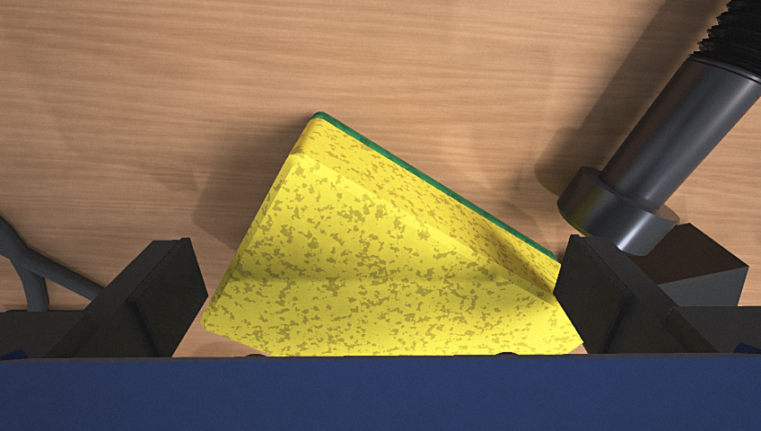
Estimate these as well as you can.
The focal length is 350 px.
the bolt lateral displacement from the jaws: right: 8 cm
fingertip plane to the bolt: 1 cm
the surface at (443, 82) left or right of hand: right
the surface at (443, 82) along-axis offset from the fingertips: 3 cm
end effector to the surface at (203, 231) axial: 4 cm
estimated depth of the sponge at (382, 264): 10 cm
the surface at (664, 288) side relative to gripper (left/right): right
lateral gap from the gripper to the surface at (203, 231): left: 7 cm
